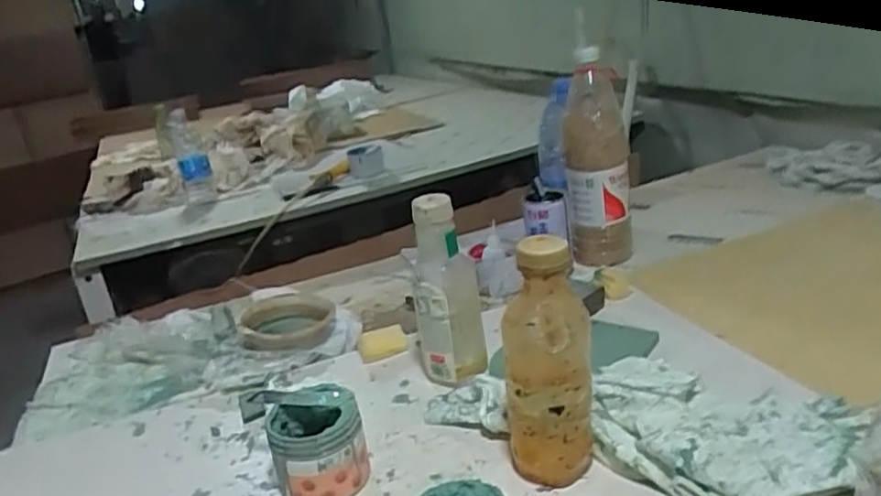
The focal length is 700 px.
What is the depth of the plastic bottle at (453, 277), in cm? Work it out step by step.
Opposite edges: (431, 193), (458, 382)
True span ≈ 19.7 cm
Span in the image = √((458 − 431)² + (382 − 193)²) = 191 px
Distance from the camera = focal length × true span ÷ span in the image = 700 × 19.7 ÷ 191 = 72.2 cm
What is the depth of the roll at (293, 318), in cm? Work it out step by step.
Opposite edges: (238, 325), (335, 318)
True span ≈ 12.6 cm
Span in the image = √((335 − 238)² + (325 − 318)²) = 97 px
Distance from the camera = focal length × true span ÷ span in the image = 700 × 12.6 ÷ 97 = 90.9 cm
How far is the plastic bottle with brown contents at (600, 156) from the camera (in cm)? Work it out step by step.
Opposite edges: (592, 45), (600, 266)
True span ≈ 30.7 cm
Span in the image = √((600 − 592)² + (266 − 45)²) = 221 px
Distance from the camera = focal length × true span ÷ span in the image = 700 × 30.7 ÷ 221 = 97.2 cm
